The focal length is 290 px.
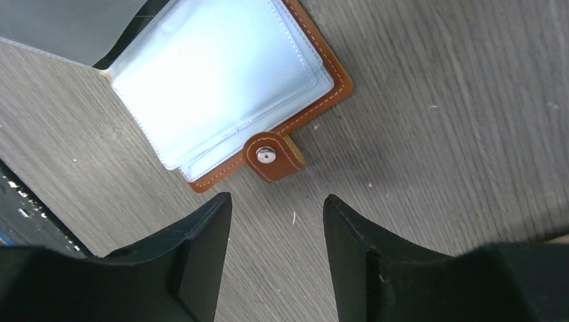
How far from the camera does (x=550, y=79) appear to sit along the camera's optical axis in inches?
4.75

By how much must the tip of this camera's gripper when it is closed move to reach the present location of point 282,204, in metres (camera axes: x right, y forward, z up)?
(0.004, 0.028, -0.007)

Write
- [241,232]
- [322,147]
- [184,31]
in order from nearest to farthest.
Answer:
[184,31], [322,147], [241,232]

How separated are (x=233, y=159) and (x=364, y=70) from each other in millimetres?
78

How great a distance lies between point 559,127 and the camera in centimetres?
12.8

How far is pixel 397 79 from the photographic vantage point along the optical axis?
132mm

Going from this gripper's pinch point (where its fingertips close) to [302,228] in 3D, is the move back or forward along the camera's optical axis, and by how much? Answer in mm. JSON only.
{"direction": "forward", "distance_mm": 34}

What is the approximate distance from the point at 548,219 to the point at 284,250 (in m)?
0.147

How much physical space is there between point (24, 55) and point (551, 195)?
29.1cm

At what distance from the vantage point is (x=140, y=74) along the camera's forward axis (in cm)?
14.2

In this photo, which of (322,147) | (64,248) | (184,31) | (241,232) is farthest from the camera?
(64,248)

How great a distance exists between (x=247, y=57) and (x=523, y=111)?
12.5cm

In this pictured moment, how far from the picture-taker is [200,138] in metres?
0.151

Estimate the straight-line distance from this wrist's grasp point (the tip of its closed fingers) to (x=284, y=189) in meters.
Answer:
0.023

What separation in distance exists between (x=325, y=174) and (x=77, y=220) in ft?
0.636

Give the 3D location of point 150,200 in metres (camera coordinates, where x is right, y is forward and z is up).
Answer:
(-0.088, 0.196, -0.024)

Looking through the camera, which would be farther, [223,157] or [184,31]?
[223,157]

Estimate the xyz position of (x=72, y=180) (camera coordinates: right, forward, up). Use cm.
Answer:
(-14.6, 20.1, -1.1)

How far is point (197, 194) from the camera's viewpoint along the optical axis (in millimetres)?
185

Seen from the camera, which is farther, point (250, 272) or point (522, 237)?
point (250, 272)

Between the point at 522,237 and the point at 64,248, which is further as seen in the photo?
the point at 64,248

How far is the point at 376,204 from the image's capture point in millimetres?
165

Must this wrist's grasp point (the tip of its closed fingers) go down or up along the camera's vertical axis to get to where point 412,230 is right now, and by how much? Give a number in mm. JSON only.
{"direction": "down", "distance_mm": 20}

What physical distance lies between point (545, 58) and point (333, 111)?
0.088 m

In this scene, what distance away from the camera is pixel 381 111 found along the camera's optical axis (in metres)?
0.140

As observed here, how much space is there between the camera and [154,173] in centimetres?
18.5

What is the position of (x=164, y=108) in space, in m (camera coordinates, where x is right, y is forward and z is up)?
(-0.059, 0.147, 0.029)
